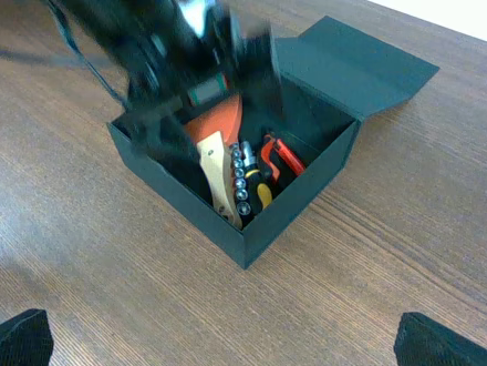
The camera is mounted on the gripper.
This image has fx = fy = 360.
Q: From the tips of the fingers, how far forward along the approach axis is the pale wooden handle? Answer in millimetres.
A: About 327 mm.
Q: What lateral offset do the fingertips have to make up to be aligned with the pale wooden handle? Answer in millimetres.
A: 15 mm to the left.
